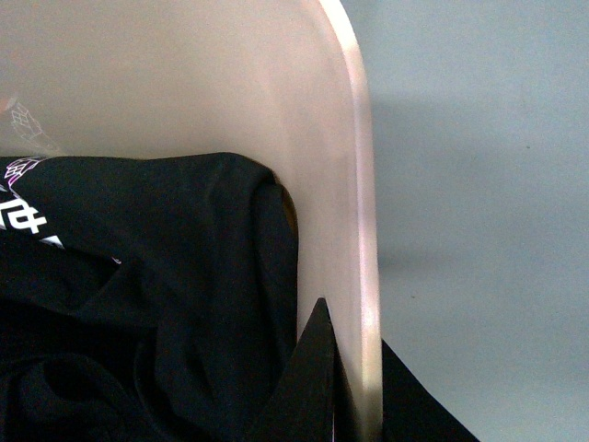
From the viewpoint of this photo, the surface at <290, 287> is 19.9 centimeters away.
The surface at <290, 287> and the surface at <282, 178> sit about 5.9 centimeters from each other.
The surface at <487, 202> appears at a camera distance of 30.6 centimeters.
The camera sees the surface at <228, 322> at a depth of 19.5 centimeters.
